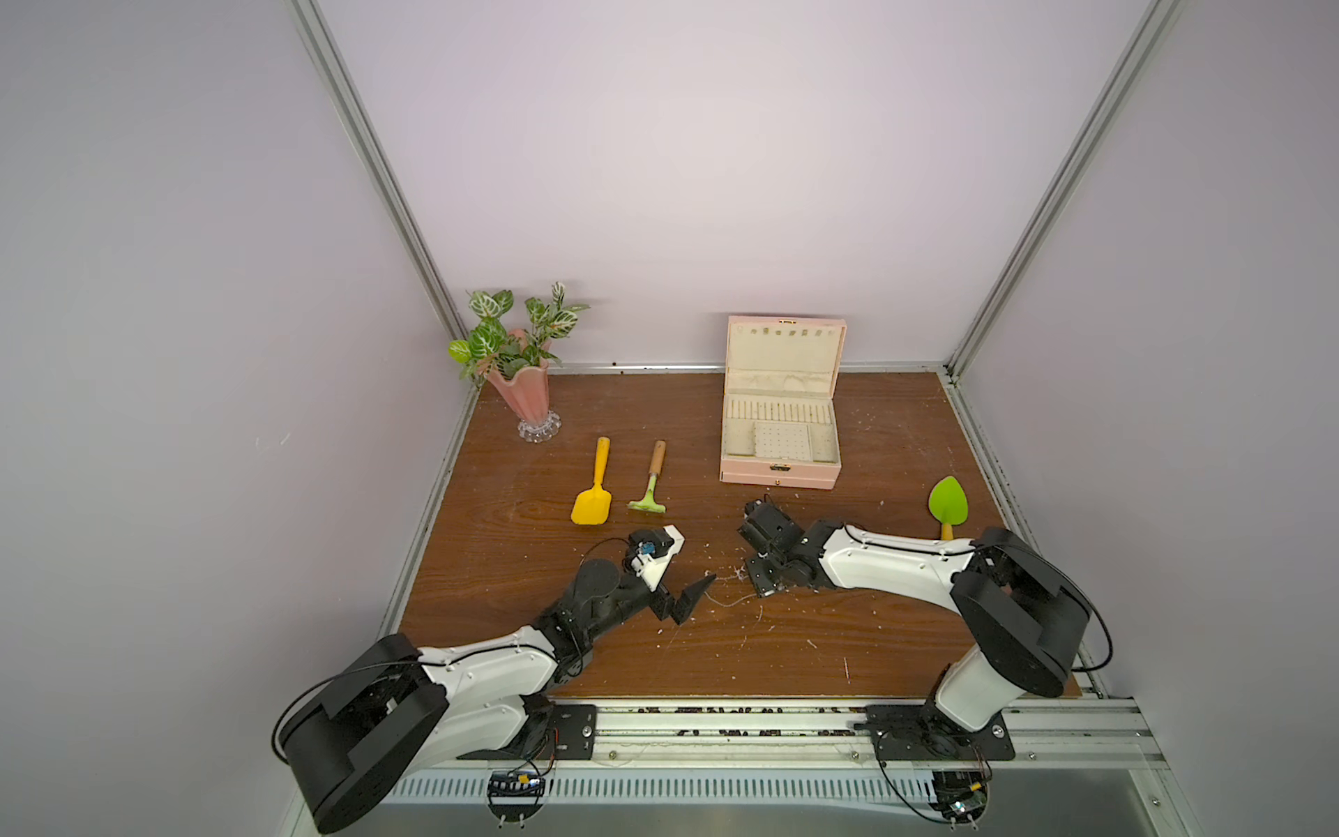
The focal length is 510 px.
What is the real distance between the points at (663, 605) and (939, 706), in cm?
37.3
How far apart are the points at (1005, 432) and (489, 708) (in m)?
1.159
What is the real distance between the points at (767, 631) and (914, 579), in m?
0.389
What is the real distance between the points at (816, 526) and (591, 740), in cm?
46.2
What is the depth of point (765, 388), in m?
1.086
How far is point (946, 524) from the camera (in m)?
0.957
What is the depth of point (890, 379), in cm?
123.8
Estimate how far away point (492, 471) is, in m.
1.069
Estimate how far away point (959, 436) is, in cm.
111.4
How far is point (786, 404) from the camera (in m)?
1.077
